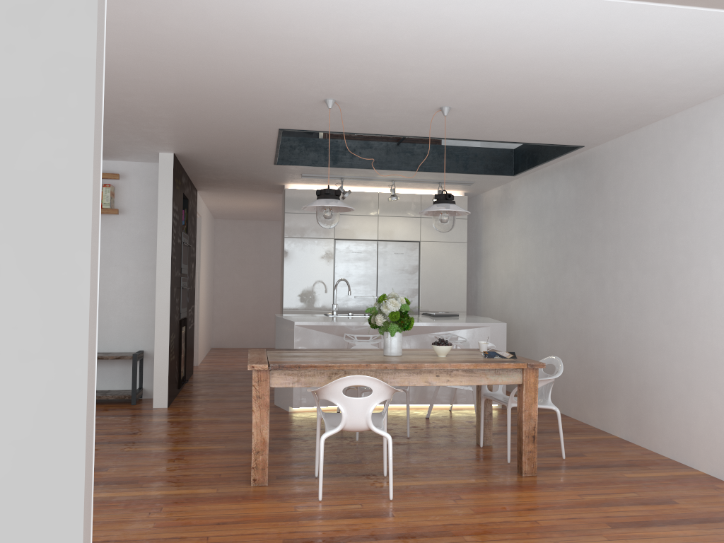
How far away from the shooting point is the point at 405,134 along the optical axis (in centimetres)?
531

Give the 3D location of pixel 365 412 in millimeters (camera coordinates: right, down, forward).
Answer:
(18, 807, 3586)

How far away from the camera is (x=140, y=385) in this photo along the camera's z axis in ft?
21.7

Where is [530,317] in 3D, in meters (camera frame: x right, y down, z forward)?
(1.86, 0.51, 6.91)

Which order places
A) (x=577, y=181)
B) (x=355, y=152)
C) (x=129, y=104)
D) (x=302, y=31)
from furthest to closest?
(x=355, y=152) > (x=577, y=181) > (x=129, y=104) > (x=302, y=31)

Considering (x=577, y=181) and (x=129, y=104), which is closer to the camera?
(x=129, y=104)

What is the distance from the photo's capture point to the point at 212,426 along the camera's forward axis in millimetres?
5345

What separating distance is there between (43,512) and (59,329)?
53 centimetres

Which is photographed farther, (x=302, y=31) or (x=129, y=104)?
(x=129, y=104)

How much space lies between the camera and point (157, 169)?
6.70 m

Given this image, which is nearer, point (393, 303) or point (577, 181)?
point (393, 303)

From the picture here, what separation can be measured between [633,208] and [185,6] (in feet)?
12.3

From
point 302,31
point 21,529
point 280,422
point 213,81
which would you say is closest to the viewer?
point 21,529

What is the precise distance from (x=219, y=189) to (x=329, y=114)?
4.10 metres

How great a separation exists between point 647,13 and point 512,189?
4.58 meters

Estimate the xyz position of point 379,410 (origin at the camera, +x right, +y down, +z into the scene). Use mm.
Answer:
(171, 1368, 6176)

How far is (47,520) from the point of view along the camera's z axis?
182 cm

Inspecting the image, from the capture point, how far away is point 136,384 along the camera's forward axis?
625 cm

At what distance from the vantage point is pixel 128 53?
139 inches

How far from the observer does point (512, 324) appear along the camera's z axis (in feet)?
24.3

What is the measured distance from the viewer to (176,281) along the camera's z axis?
6562 mm

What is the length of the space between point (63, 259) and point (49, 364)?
31 centimetres

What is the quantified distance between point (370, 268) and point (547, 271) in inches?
93.7
